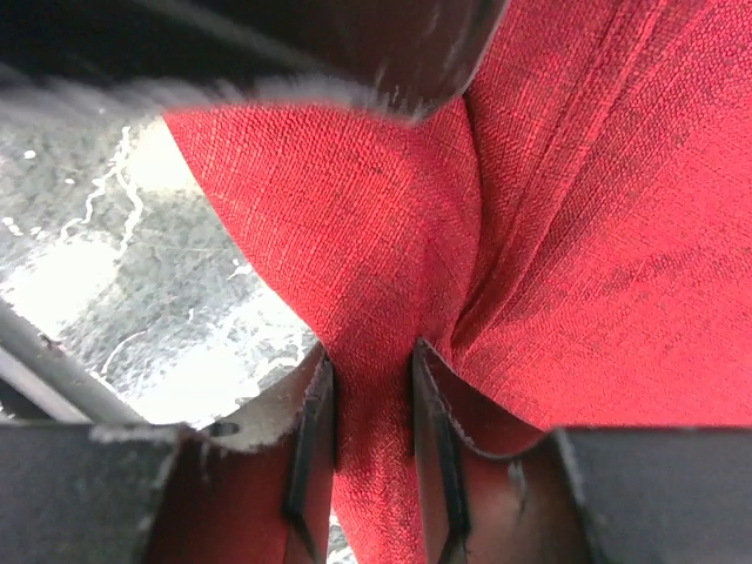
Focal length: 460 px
viewer distance to the red fabric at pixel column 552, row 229	129 millimeters.
the red fabric horizontal offset from tool tip	Right 50 millimeters.
